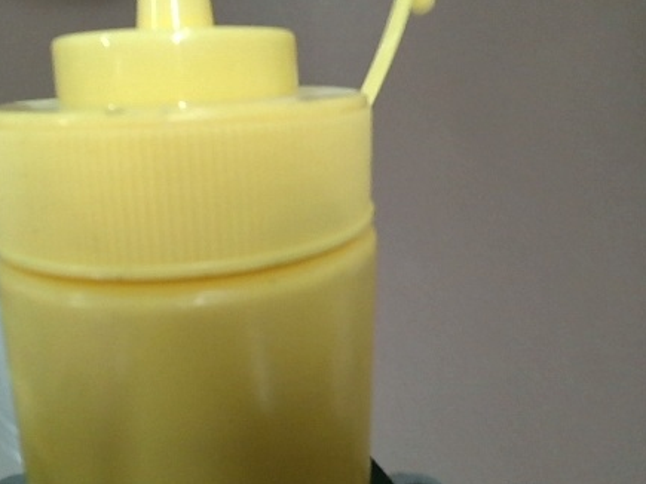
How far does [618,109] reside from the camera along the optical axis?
396 millimetres

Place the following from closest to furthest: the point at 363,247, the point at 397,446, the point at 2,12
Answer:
the point at 363,247 < the point at 397,446 < the point at 2,12

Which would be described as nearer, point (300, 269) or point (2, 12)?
point (300, 269)

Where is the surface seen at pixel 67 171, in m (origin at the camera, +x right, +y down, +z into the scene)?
(-0.030, -0.008, 0.065)

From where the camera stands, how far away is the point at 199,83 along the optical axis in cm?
7.1

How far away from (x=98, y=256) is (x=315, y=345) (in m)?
0.03

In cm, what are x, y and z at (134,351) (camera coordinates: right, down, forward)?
(-2.3, 1.3, 6.9)

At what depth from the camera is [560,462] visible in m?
0.34

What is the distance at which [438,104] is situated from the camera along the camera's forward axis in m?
0.38

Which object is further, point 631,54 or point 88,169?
point 631,54

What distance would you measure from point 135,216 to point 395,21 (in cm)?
36.4

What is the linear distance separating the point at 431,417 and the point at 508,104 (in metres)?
0.21

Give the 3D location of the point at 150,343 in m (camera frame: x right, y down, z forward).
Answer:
(-0.021, 0.012, 0.069)

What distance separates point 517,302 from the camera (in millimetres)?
361

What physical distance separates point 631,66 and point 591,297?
6.50 inches

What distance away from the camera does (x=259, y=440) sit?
78mm

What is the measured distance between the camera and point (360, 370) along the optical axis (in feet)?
0.35

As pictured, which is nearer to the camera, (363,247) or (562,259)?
(363,247)

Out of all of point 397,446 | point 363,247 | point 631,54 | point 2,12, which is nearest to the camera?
point 363,247

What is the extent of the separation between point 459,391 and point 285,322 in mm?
295

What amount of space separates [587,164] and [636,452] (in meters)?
0.18

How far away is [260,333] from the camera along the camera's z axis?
0.07 metres

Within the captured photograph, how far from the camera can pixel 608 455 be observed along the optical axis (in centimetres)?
34.8
